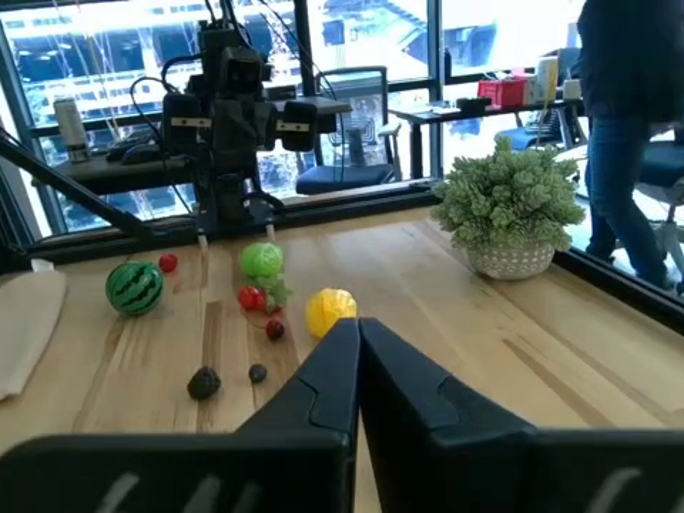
- The surface at (231, 346) is it farther from camera than the surface at (27, 29)? Return a boolean.
- False
- how far apart the surface at (599, 418) and the surface at (27, 29)
Roughly is fine.
- Best guess: 3.6 m.
- How much distance lies between the surface at (402, 73) and the surface at (100, 109), point to point? Roughly is fine.
- It comes to 2.1 m.
- Which has the larger depth value, the surface at (297, 200) or the surface at (402, 73)?
- The surface at (402, 73) is the farther one.
- Distance from the surface at (557, 123) to the surface at (231, 346)? Roughly is fine.
- My estimate is 3.3 m.
- Less than 6 m from the camera: is that where the surface at (100, 109) is? Return a boolean.
- True
